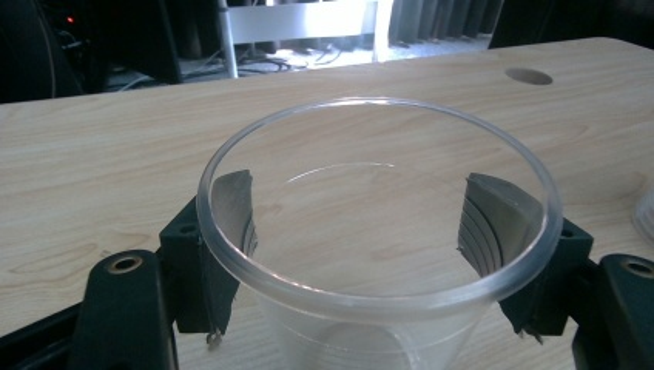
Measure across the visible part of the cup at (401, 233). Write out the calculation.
Physical size ≈ 7.4 cm
Edge pixels: (202, 233), (559, 233)
Size in pixels = 559 − 202 = 357 px
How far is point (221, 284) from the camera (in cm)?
8.0
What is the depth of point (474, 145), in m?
0.11
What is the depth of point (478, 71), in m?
0.38
